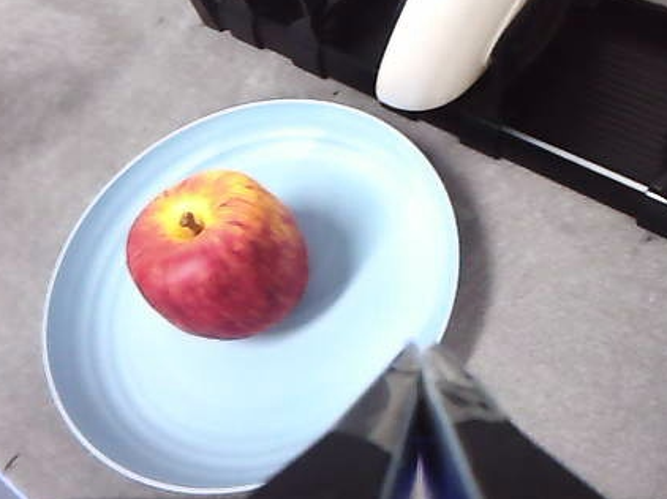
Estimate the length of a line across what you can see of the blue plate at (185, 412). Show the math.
True size ≈ 20.0 cm
Edges: (69, 427), (413, 146)
Size in the image = sqrt((413 - 69)^2 + (427 - 146)^2) = 444 px
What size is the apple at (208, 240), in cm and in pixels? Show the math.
True size ≈ 7.3 cm
Edges: (176, 185), (261, 330)
Size in the image = sqrt((261 - 176)^2 + (330 - 185)^2) = 168 px
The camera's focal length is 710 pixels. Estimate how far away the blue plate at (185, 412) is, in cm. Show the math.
Depth = focal length * true size / size in the image = 710 * 20.0 / 444 = 32.0 cm
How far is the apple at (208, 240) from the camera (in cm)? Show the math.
Depth = focal length * true size / size in the image = 710 * 7.3 / 168 = 30.9 cm
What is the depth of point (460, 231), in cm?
35.1
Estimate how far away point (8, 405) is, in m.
0.346
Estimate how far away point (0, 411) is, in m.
0.345
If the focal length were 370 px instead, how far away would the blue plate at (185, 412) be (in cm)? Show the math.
Depth = focal length * true size / size in the image = 370 * 20.0 / 444 = 16.7 cm
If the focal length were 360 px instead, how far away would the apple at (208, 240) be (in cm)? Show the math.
Depth = focal length * true size / size in the image = 360 * 7.3 / 168 = 15.6 cm
